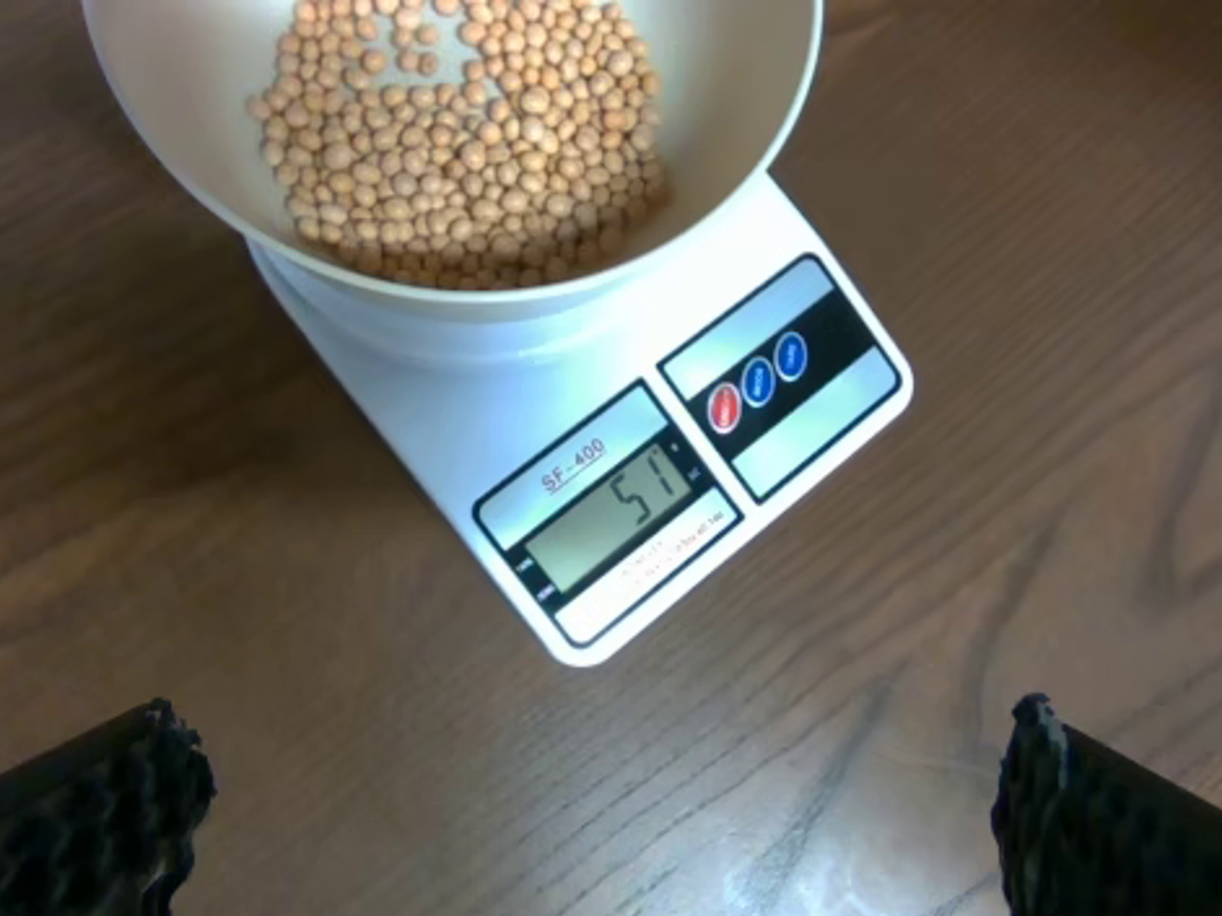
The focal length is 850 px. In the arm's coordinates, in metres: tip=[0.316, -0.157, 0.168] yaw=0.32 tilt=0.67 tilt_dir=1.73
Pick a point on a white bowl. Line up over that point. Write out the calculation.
White bowl: pixel (182, 50)
Where the gripper would land: (534, 686)
Offset right in the picture ~ -0.095 m
Offset up in the picture ~ 0.156 m
Picture right, in the arm's axes = (cos(yaw), sin(yaw)) = (cos(0.32), sin(0.32)) = (0.949, 0.315)
Picture up, in the arm's axes = (-sin(yaw), cos(yaw)) = (-0.315, 0.949)
Move = offset right * picture right + offset up * picture up = -0.095 * (0.949, 0.315) + 0.156 * (-0.315, 0.949) = (-0.139, 0.118) m
Goal = tip + move = (0.316, -0.157) + (-0.139, 0.118) = (0.177, -0.039) m
Distance to move = sqrt((-0.139)**2 + 0.118**2) = 0.182 m
Lined up already (within 0.02 m)? 0.182 >= 0.02, so no
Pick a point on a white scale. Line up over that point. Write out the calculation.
White scale: pixel (616, 432)
Where the gripper would land: (534, 686)
Offset right in the picture ~ 0.023 m
Offset up in the picture ~ 0.078 m
Picture right, in the arm's axes = (cos(yaw), sin(yaw)) = (cos(0.32), sin(0.32)) = (0.949, 0.315)
Picture up, in the arm's axes = (-sin(yaw), cos(yaw)) = (-0.315, 0.949)
Move = offset right * picture right + offset up * picture up = 0.023 * (0.949, 0.315) + 0.078 * (-0.315, 0.949) = (-0.003, 0.081) m
Goal = tip + move = (0.316, -0.157) + (-0.003, 0.081) = (0.313, -0.076) m
Distance to move = sqrt((-0.003)**2 + 0.081**2) = 0.081 m
Lined up already (within 0.02 m)? 0.081 >= 0.02, so no
